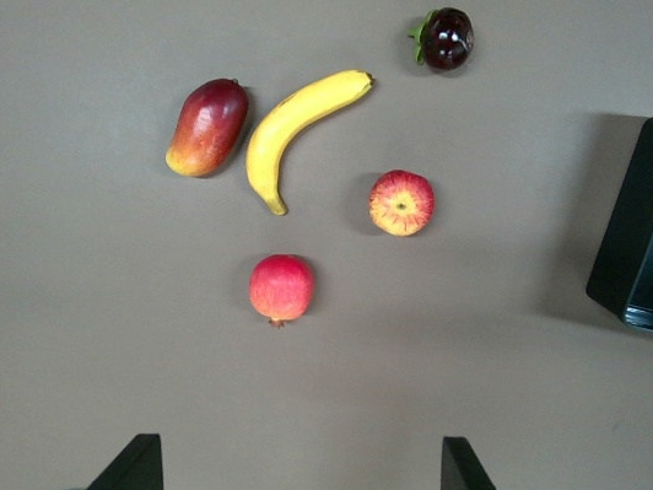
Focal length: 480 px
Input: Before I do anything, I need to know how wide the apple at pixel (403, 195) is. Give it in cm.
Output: Maybe 7.2 centimetres.
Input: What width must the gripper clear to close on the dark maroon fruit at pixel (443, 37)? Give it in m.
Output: That'd be about 0.062 metres.
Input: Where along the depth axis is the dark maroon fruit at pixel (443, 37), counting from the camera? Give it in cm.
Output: Roughly 49.6 centimetres from the viewpoint.
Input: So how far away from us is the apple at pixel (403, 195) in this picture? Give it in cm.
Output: Approximately 51.9 centimetres.
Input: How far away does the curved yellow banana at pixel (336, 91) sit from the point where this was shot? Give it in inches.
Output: The curved yellow banana at pixel (336, 91) sits about 20.7 inches away.
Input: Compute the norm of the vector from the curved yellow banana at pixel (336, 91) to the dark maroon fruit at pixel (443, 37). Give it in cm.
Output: Around 12.4 centimetres.
